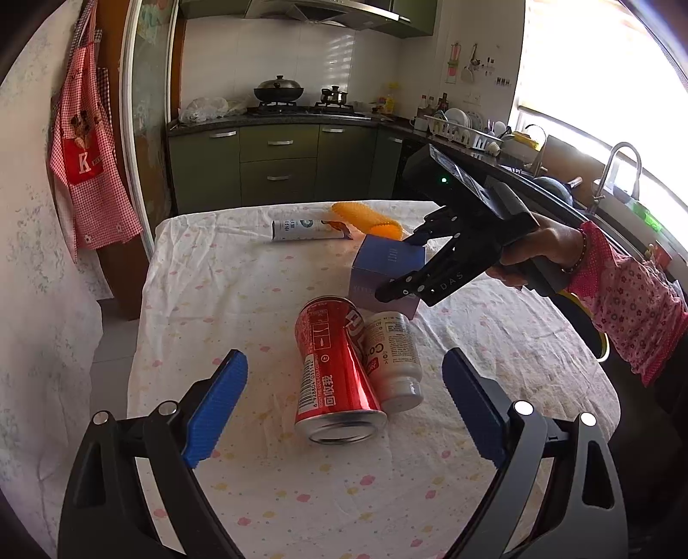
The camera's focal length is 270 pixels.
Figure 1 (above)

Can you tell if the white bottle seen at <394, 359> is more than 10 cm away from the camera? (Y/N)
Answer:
Y
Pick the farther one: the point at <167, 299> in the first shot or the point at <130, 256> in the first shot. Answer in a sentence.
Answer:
That would be the point at <130, 256> in the first shot.
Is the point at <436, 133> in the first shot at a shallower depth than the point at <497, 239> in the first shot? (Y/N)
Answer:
N
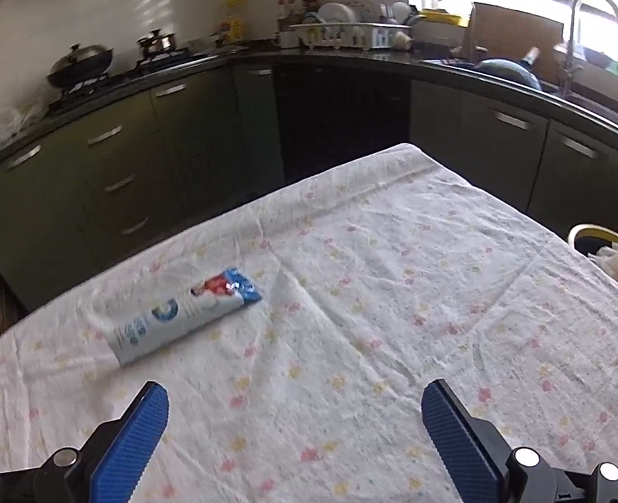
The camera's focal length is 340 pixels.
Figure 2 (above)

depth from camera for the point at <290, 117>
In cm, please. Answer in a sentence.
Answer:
The depth is 129.0 cm.
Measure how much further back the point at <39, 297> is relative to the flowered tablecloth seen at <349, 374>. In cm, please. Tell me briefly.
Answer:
Something like 89.1 cm.
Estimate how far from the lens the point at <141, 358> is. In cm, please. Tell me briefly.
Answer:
About 22.2 cm.
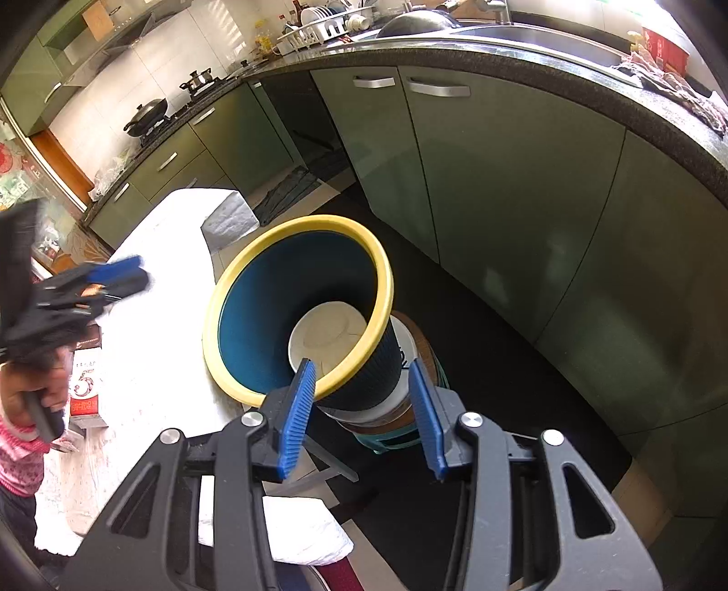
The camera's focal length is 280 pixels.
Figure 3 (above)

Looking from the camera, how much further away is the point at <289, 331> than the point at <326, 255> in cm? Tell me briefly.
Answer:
by 7.2 cm
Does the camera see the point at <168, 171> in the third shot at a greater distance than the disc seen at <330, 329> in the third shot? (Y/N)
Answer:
Y
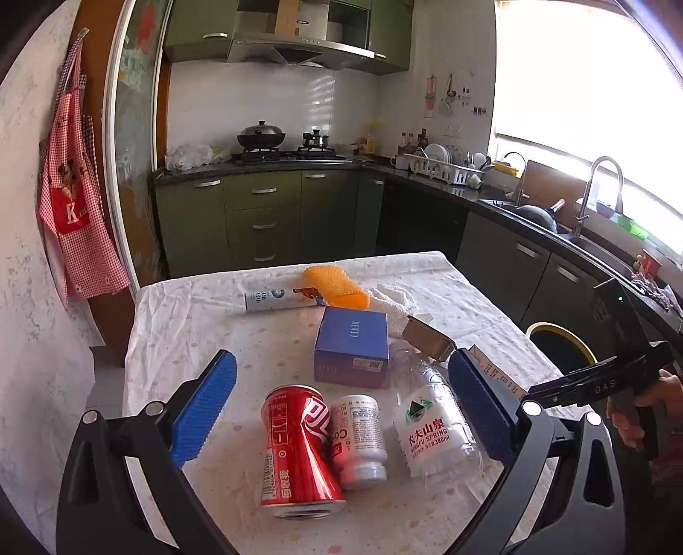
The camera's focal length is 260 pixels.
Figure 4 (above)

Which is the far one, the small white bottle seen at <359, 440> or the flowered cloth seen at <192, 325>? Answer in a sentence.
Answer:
The farther one is the flowered cloth.
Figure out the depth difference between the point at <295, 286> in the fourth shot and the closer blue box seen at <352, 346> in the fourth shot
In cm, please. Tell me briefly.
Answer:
14.2 cm.
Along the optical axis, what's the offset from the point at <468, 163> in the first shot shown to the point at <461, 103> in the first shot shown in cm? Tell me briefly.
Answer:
39.8 cm farther.
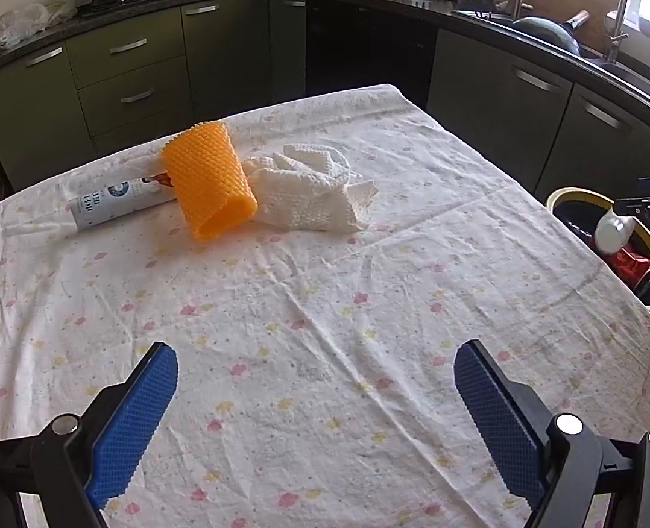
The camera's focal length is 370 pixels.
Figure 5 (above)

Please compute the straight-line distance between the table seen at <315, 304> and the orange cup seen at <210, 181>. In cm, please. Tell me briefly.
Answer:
Roughly 12.7 cm.
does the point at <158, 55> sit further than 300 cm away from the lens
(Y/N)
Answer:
N
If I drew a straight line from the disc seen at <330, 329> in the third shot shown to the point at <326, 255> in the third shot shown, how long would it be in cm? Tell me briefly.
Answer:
Around 11.6 cm.
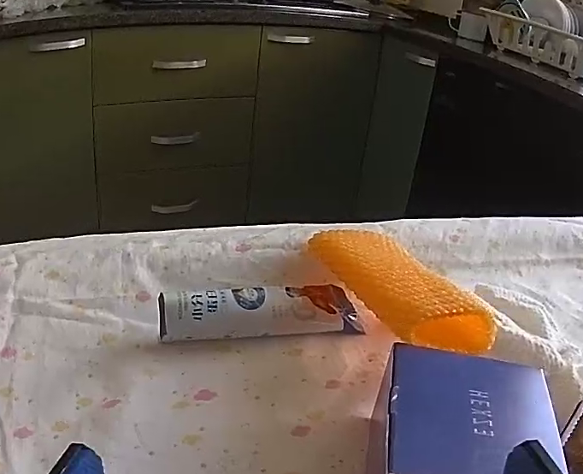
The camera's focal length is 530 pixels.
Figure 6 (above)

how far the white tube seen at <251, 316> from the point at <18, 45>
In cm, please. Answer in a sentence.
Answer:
My estimate is 120.9 cm.
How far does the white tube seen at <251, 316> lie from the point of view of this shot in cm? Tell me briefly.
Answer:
About 28.7 cm from the camera.
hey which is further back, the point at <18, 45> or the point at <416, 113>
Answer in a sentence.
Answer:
The point at <416, 113> is farther.
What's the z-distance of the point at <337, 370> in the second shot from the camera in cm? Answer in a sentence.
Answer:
Its depth is about 21.3 cm.
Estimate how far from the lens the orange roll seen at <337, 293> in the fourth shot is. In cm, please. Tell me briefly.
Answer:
Roughly 32.7 cm.
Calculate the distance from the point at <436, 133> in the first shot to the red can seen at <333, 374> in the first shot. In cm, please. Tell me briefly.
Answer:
Just about 165.8 cm.
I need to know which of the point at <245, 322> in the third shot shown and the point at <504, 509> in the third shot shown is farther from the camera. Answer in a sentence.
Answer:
The more distant is the point at <245, 322> in the third shot shown.
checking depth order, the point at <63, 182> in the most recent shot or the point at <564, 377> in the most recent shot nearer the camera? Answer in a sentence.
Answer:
It's the point at <564, 377> in the most recent shot.
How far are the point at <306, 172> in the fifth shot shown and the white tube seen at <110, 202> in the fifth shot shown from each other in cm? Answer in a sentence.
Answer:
They're about 17.4 cm apart.
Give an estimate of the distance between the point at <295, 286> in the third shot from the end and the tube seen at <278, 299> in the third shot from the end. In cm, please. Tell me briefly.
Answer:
Roughly 4.3 cm.
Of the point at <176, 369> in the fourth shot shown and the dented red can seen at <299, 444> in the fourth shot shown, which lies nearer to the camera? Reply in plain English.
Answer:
The dented red can seen at <299, 444> in the fourth shot shown, it seems.
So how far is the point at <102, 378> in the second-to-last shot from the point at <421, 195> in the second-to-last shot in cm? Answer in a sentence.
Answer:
They're about 30.8 cm apart.
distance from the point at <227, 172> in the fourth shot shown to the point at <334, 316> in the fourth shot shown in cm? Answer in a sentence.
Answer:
They're about 129.0 cm apart.
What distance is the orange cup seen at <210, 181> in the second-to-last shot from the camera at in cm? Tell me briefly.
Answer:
Depth: 27.6 cm.
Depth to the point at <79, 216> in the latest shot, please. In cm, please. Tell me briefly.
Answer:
Estimated at 144.1 cm.
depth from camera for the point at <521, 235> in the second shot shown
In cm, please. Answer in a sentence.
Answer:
The point at <521, 235> in the second shot shown sits about 32.2 cm away.
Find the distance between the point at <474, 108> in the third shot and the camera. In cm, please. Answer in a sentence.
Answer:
It's 33.4 cm away.
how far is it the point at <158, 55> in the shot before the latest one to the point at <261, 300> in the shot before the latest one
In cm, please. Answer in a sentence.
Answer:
It comes to 137.2 cm.
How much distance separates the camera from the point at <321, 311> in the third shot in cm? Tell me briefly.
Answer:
43.9 cm or so.
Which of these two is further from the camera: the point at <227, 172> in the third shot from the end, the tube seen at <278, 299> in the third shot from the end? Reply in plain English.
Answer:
Farther: the point at <227, 172> in the third shot from the end
